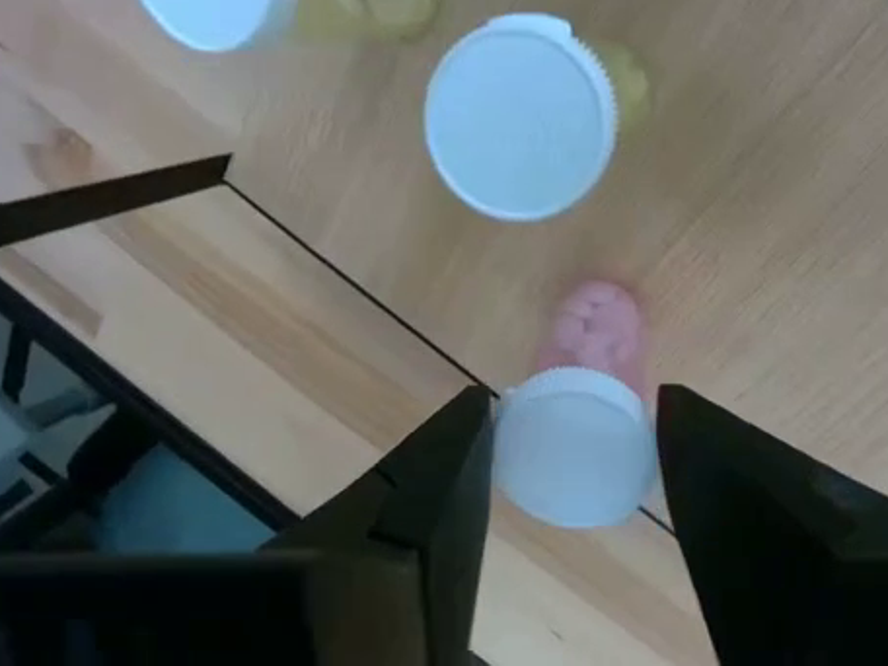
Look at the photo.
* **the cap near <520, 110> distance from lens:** 8.5 centimetres
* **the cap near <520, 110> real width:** 2.7 centimetres
